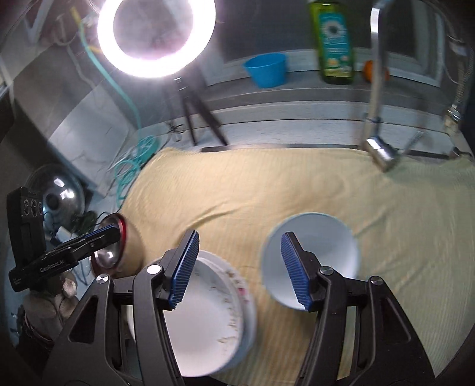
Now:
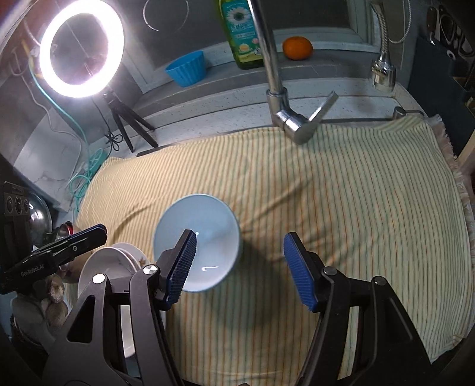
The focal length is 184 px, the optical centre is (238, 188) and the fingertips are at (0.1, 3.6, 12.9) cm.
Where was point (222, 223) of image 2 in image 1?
[336, 243]
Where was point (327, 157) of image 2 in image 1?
[406, 188]
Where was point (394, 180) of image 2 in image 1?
[450, 216]
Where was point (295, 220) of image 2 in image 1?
[382, 243]
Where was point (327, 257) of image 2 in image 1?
[401, 277]
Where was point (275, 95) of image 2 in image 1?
[372, 122]
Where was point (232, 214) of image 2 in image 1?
[351, 235]
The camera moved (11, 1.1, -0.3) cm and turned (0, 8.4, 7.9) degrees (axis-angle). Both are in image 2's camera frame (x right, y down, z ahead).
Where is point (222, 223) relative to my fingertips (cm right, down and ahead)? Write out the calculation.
Match in image 1: (336, 243)
Lens distortion: too large to triangulate
Estimated depth ≈ 20.1 cm
Right of the camera ≈ -1.8 cm
Down from the camera ≈ 4.0 cm
From the fingertips = (right, down, depth) − fingertips = (-1.8, 4.0, 20.1) − (0.1, 3.6, 12.9) = (-1.9, 0.4, 7.2) cm
Between the fingers? no
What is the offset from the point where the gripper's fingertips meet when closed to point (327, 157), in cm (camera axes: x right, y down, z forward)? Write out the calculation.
Match in image 1: (406, 188)
Lens distortion: too large to triangulate
Estimated depth ≈ 25.0 cm
Right of the camera ≈ 13.3 cm
Down from the camera ≈ -4.6 cm
From the fingertips = (right, down, depth) − fingertips = (13.3, -4.6, 25.0) − (0.1, 3.6, 12.9) = (13.2, -8.2, 12.1) cm
Between the fingers? no
